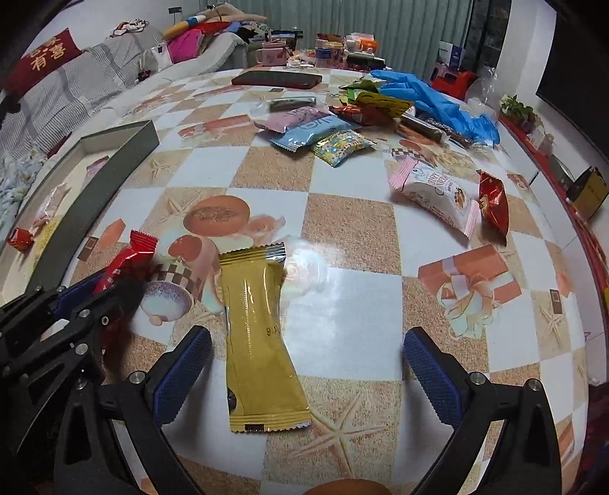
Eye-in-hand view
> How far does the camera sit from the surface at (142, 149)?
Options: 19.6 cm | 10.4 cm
19.6 cm
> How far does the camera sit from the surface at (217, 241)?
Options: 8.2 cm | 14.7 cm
14.7 cm
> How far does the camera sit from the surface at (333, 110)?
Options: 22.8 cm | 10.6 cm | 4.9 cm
22.8 cm
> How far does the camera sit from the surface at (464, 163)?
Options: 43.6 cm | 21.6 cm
21.6 cm
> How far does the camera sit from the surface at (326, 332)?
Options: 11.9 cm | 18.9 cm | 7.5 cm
11.9 cm
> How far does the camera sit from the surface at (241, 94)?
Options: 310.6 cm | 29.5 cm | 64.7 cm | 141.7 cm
29.5 cm
